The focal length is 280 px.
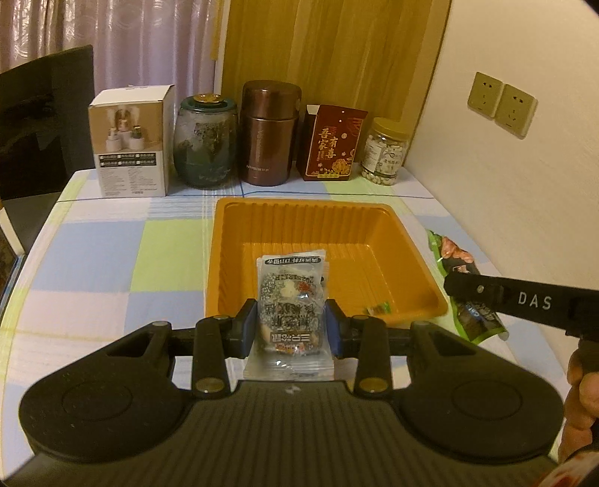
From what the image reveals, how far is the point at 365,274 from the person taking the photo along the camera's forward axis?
15.85 inches

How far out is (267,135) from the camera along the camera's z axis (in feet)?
1.58

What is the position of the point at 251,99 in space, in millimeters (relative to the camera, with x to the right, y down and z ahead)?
(-71, -240, 446)

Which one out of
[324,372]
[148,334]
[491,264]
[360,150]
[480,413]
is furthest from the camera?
[360,150]

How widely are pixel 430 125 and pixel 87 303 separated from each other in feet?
2.60

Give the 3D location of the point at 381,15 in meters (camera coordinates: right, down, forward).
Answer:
(0.193, -0.476, 0.441)

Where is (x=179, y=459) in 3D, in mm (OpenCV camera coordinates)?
(-21, 40, 36)

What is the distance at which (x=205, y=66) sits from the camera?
3.549 feet

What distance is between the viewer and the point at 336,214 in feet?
1.37

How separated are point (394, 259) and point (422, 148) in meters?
0.42

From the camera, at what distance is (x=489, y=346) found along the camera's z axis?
0.32 metres

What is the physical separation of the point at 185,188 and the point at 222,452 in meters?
0.51

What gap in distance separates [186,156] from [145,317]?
0.961 ft

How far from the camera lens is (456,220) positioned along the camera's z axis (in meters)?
0.57

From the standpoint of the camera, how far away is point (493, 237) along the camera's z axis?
471 millimetres

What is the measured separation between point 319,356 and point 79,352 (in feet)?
0.93

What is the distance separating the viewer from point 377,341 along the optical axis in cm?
8.3

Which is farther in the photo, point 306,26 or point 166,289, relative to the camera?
point 306,26

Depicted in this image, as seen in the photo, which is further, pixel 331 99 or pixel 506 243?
pixel 331 99

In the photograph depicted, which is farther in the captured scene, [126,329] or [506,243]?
[506,243]

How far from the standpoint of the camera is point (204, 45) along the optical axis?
1.00 m

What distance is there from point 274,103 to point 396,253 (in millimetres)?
319

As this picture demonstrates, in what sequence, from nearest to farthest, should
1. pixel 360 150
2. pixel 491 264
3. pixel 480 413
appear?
1. pixel 480 413
2. pixel 491 264
3. pixel 360 150
